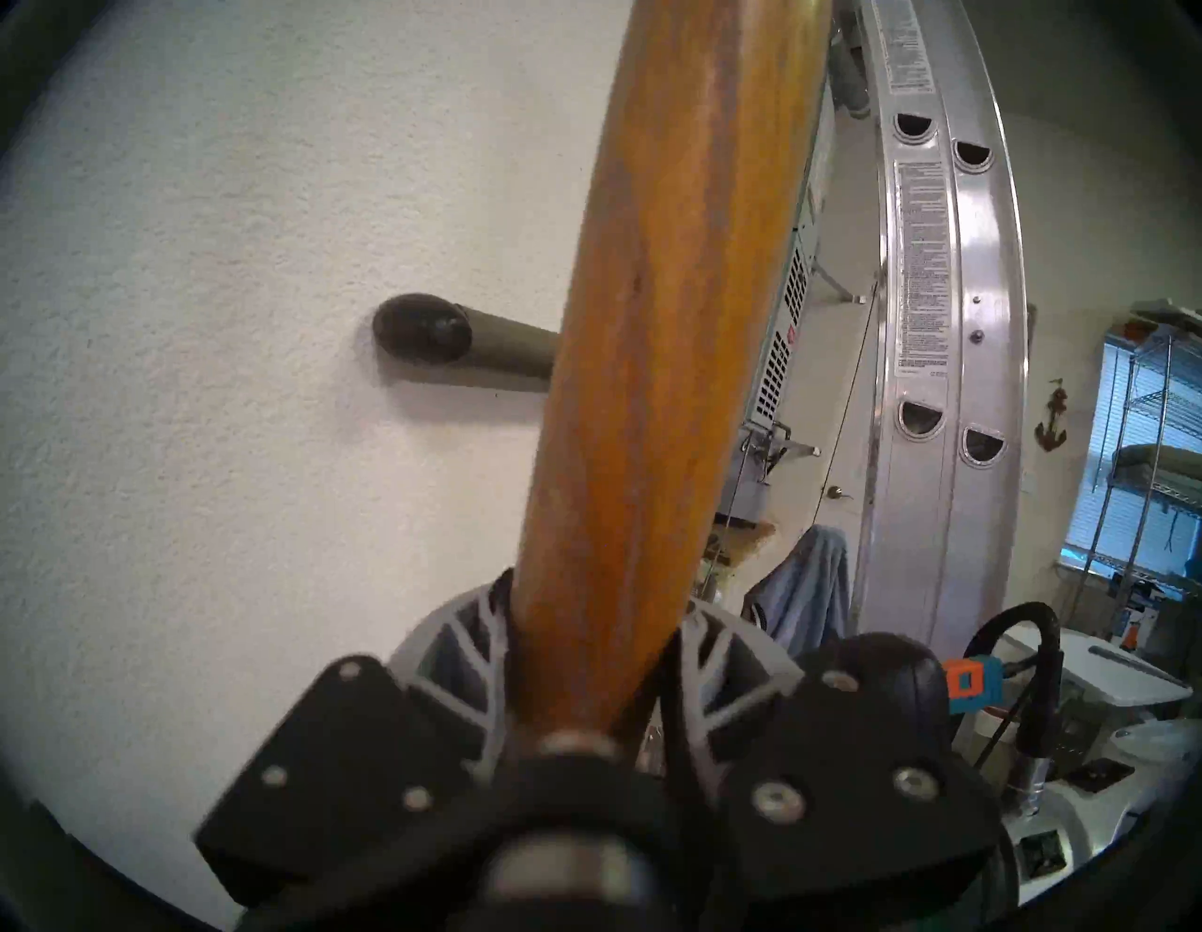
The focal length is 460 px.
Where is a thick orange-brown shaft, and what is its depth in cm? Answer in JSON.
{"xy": [707, 134], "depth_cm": 7.1}
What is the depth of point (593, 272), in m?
0.08
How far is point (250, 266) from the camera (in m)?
0.17
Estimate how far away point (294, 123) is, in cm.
16.7
